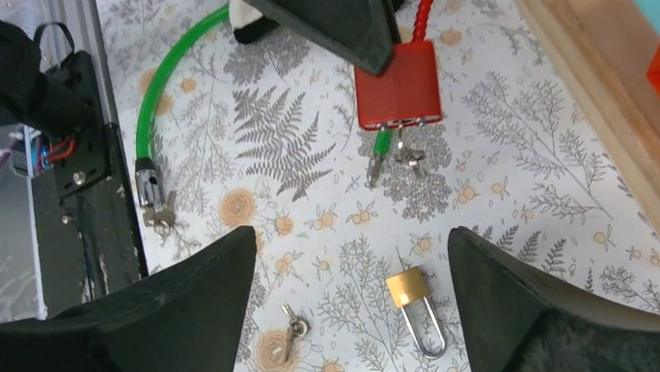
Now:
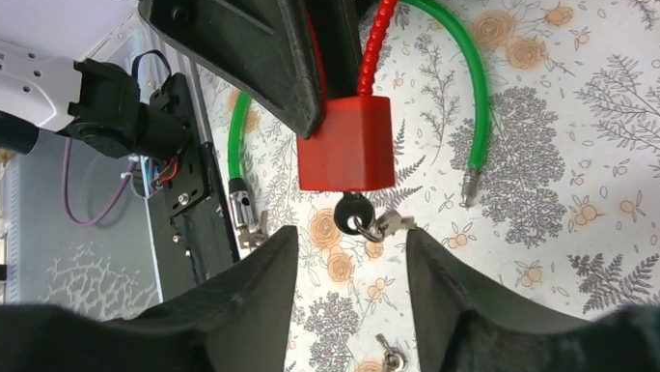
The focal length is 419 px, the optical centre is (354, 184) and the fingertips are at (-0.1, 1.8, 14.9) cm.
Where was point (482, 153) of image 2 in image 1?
[386, 142]
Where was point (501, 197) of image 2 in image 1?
[400, 180]
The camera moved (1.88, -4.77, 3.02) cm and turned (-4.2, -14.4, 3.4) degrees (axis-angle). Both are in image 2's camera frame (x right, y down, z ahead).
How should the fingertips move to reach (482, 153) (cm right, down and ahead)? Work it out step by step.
Match in image 1: (386, 142)
Lens distortion: small
Corrected for the turn = (386, 142) rotated by (4.2, 14.4, -3.4) degrees = (494, 102)
Shift in y = 102 - 153 = -51 px
Pixels from centre = 102 - 184 = -82 px
Depth = (focal length × move down - pixels from centre × move ahead) / shift = (419 × (-4.77) - (-82) × 3.02) / (-51) = (-1998.63 - (-247.64)) / (-51) = -1750.99 / (-51) = 34.3 cm
Right of the camera = (x - centre x) × depth / focal length = (482 - 354) × 34.3 / 419 = 10.5 cm
Down from the camera = (y - centre y) × depth / focal length = (153 - 184) × 34.3 / 419 = -2.5 cm
From the fingertips = (right, down, depth) - fingertips = (10.5, -2.5, 34.3) - (-0.1, 1.8, 14.9) = (10.6, -4.3, 19.4) cm
If I closed now, would that point be between the fingertips? no
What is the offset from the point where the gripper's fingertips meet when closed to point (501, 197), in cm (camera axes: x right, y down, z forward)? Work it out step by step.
Match in image 1: (400, 180)
Lens distortion: small
Corrected for the turn = (400, 180) rotated by (4.2, 14.4, -3.4) degrees = (511, 142)
Shift in y = 142 - 197 = -55 px
Pixels from centre = 142 - 184 = -42 px
Depth = (focal length × move down - pixels from centre × move ahead) / shift = (419 × (-4.77) - (-42) × 3.02) / (-55) = (-1998.63 - (-126.84)) / (-55) = -1871.79 / (-55) = 34.0 cm
Right of the camera = (x - centre x) × depth / focal length = (501 - 354) × 34.0 / 419 = 11.9 cm
Down from the camera = (y - centre y) × depth / focal length = (197 - 184) × 34.0 / 419 = 1.1 cm
From the fingertips = (right, down, depth) - fingertips = (11.9, 1.1, 34.0) - (-0.1, 1.8, 14.9) = (12.0, -0.7, 19.1) cm
If I closed now, would that point be between the fingertips? no
